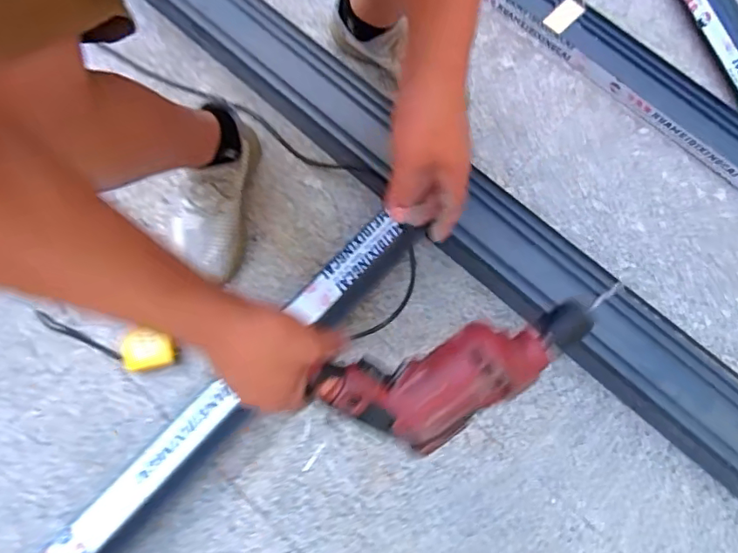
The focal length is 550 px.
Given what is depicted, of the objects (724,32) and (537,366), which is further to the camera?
(724,32)

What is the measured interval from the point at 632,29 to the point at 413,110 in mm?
785

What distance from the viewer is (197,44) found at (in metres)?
1.04

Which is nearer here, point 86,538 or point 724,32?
point 86,538

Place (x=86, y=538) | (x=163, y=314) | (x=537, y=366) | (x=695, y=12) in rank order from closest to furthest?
(x=163, y=314) < (x=537, y=366) < (x=86, y=538) < (x=695, y=12)

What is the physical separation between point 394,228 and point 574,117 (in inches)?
16.21

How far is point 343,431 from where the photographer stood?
0.83 m

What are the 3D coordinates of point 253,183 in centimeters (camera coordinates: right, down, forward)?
(-19.3, -15.9, 96.6)

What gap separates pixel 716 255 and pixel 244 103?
85.5 cm

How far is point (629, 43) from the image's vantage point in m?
0.97

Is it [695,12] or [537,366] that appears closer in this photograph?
[537,366]

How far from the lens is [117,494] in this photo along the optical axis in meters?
0.76

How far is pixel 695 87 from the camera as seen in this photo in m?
0.93

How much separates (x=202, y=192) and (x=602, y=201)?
639 mm

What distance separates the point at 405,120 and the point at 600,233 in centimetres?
55.4

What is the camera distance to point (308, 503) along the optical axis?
807 millimetres

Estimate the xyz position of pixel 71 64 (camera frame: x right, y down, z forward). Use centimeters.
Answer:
(-25.8, -18.7, 51.1)

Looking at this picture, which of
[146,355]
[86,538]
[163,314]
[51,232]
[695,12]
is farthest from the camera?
[695,12]

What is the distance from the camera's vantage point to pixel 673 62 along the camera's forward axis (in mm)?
953

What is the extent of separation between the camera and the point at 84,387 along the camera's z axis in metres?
0.89

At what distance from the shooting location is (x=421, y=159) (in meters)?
0.45

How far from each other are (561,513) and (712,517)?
218 mm

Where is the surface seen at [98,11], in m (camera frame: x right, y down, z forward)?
(-0.227, -0.225, 0.492)
